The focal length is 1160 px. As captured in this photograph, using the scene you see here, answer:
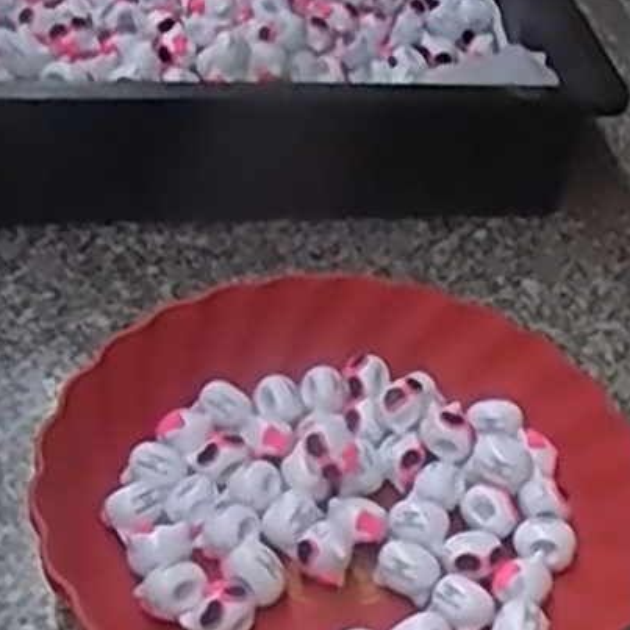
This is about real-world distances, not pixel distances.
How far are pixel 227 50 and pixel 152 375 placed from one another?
206mm

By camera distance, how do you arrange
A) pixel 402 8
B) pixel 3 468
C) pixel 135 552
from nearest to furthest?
pixel 135 552, pixel 3 468, pixel 402 8

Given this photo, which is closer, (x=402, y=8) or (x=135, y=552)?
(x=135, y=552)

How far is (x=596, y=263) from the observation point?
2.156 ft

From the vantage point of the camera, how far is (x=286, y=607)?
46.3 cm

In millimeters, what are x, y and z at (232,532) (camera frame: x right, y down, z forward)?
(-34, 89, 473)

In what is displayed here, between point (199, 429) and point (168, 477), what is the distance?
0.032 meters

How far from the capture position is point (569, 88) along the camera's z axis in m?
0.610

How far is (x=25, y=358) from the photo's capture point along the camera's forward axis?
1.856 feet

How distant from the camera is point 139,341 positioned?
51.3 centimetres

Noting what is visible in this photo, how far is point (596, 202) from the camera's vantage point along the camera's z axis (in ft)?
2.272

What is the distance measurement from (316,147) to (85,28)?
137 millimetres

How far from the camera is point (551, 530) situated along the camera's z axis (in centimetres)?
47.9

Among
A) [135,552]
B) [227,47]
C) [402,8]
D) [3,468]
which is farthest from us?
[402,8]

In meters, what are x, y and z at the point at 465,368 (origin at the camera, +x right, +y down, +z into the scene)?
(0.071, 0.025, 0.545)

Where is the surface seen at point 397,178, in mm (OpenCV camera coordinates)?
(46, -75, 649)

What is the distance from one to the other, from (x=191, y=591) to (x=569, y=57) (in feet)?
1.154

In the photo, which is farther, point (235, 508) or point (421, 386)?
point (421, 386)

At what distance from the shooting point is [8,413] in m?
0.538

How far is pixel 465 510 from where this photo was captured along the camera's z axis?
1.611ft

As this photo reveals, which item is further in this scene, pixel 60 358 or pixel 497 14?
pixel 497 14

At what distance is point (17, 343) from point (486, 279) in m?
0.252

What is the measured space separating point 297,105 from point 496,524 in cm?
24.5
